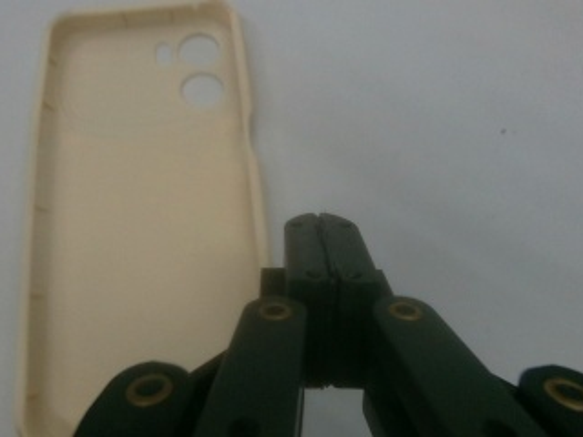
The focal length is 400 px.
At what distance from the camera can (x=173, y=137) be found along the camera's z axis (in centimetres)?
15.4

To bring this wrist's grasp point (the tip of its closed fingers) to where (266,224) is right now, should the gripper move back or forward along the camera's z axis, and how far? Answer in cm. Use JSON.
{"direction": "forward", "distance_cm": 3.2}

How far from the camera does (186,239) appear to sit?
141 mm

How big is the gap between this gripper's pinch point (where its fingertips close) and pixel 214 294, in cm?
4.2

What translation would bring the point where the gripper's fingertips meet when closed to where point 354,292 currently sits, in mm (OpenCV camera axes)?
(7, 6, -34)

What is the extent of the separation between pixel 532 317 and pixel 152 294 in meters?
0.130

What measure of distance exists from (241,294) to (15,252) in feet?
0.273

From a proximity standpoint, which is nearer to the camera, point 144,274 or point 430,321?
point 430,321

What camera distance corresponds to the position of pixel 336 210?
147 millimetres

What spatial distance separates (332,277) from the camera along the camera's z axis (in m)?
0.081

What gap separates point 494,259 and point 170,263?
0.115 m

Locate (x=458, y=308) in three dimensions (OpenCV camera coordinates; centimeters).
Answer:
(5.7, 3.1, 13.6)

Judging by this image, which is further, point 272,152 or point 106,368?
point 272,152

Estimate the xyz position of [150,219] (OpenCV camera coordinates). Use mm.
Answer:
(-52, 0, 143)

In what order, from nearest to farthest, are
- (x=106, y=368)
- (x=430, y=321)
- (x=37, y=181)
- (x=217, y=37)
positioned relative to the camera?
(x=430, y=321) < (x=106, y=368) < (x=37, y=181) < (x=217, y=37)

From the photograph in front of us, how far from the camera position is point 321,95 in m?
0.164

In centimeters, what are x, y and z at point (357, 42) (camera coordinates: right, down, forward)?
(2.9, -7.7, 17.4)

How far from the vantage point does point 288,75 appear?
0.546 ft

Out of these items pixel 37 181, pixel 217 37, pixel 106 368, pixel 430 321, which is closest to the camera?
pixel 430 321

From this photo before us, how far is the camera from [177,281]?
0.135 meters

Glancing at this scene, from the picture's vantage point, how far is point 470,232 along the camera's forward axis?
14.6 centimetres

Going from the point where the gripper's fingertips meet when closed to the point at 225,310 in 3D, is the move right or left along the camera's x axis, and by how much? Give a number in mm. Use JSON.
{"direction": "left", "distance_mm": 28}

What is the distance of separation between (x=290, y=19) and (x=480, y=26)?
85 millimetres

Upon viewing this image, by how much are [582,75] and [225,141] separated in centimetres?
15.3

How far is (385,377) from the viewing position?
0.219ft

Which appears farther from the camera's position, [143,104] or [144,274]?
[143,104]

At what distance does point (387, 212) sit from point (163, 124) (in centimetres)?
9.4
